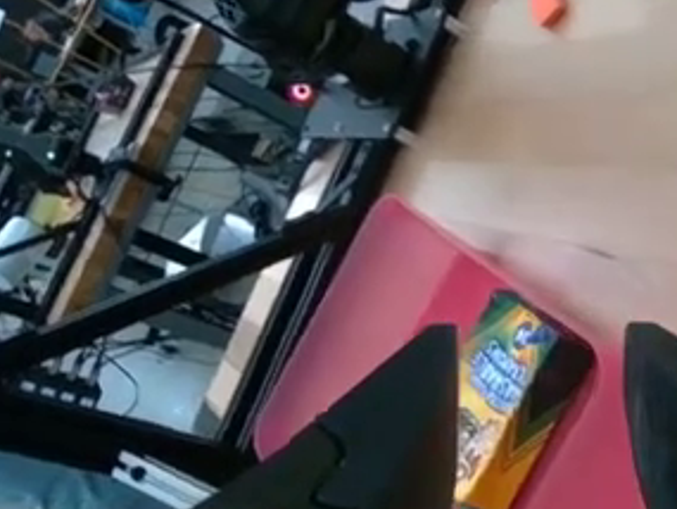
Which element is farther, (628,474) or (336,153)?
(336,153)

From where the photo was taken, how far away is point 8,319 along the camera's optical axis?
1.952m

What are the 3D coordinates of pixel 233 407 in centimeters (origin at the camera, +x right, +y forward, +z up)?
(-8.6, 69.9, -13.2)

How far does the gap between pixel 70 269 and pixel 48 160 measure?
282 millimetres

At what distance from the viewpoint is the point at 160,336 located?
2173mm

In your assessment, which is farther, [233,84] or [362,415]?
[233,84]

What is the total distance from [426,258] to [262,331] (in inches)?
9.98

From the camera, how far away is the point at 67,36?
497.5cm

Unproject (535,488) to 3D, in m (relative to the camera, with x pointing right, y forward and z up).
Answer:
(0.099, 0.377, -0.117)

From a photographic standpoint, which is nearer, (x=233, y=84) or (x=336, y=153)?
(x=336, y=153)

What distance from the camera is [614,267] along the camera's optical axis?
387 mm

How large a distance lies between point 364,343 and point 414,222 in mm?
89

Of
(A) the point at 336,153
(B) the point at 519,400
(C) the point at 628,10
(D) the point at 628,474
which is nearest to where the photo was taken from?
(D) the point at 628,474

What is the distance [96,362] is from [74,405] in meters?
1.451

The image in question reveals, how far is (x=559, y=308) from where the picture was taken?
413 mm

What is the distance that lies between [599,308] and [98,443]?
15.55 inches

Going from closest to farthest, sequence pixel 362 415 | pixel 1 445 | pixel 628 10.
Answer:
pixel 362 415 < pixel 628 10 < pixel 1 445

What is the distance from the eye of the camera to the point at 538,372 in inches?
14.38

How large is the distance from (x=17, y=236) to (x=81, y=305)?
311 millimetres

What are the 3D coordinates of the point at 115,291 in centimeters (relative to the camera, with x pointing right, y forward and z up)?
(-46.6, 176.6, -7.7)

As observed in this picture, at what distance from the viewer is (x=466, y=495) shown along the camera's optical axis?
37.5 cm

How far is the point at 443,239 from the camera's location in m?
0.501

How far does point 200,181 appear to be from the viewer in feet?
11.831
